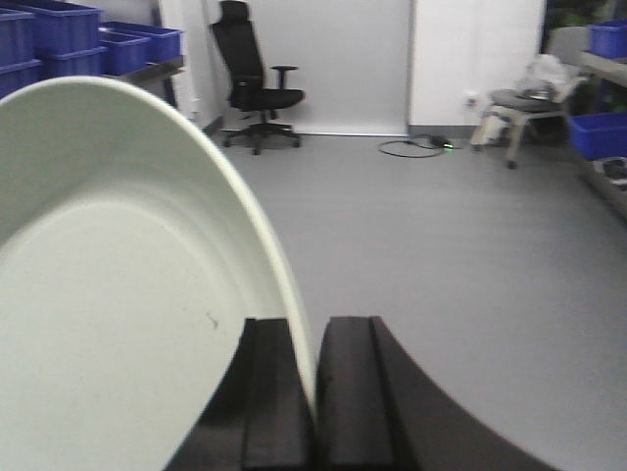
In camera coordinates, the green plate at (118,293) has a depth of 0.165 m.
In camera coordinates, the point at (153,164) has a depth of 0.159 m.
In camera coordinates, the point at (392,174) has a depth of 3.277 m.
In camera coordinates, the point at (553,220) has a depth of 2.446 m.
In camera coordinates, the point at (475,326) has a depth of 1.700 m.
